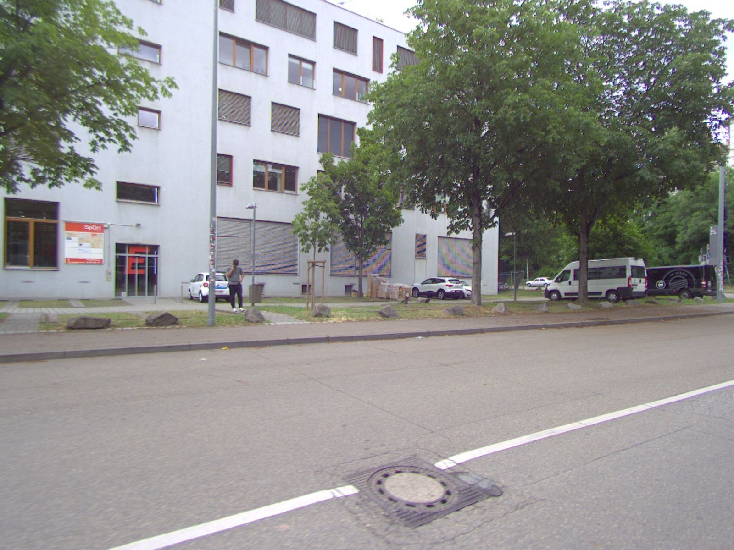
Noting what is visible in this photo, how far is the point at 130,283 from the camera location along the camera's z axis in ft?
97.1

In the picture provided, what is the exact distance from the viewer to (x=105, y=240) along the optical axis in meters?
24.2

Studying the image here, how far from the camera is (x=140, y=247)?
25490mm

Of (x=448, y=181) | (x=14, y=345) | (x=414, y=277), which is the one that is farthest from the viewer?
(x=414, y=277)

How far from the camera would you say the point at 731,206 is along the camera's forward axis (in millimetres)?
53105

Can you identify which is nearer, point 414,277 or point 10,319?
point 10,319

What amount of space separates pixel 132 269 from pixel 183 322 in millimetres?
17196

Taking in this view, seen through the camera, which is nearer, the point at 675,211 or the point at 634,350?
the point at 634,350

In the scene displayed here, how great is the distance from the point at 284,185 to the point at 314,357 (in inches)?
1162

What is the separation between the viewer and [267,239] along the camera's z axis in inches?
1186

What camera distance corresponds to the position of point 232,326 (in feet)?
34.5

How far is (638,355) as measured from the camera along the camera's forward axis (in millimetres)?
9149

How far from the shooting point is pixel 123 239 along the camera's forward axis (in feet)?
81.4

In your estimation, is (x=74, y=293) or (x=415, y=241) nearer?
(x=74, y=293)

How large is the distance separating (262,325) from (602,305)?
1749 centimetres

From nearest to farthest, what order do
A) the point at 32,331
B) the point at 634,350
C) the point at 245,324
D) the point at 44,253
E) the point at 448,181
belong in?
the point at 32,331
the point at 634,350
the point at 245,324
the point at 448,181
the point at 44,253

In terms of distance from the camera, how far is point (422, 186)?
2000 centimetres

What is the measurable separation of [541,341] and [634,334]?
3758 mm

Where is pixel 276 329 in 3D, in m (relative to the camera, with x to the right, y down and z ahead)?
(-2.07, 1.20, 10.23)

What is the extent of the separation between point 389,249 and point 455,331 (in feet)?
80.1

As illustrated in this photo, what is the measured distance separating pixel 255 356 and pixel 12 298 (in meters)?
20.2

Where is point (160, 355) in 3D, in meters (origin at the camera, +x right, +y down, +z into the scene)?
(-3.45, 1.29, 7.35)

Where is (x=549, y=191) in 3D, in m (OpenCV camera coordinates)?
(8.33, -3.68, 21.14)
